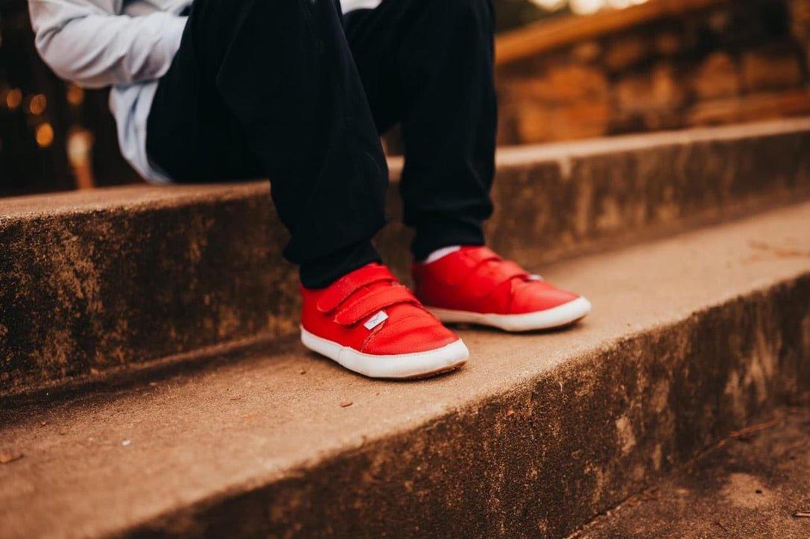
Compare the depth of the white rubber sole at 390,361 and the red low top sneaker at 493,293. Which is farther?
The red low top sneaker
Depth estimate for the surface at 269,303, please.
40 inches
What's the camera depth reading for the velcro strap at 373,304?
32 inches
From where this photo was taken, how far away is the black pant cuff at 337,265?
33 inches
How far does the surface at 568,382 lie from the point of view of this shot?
32 inches
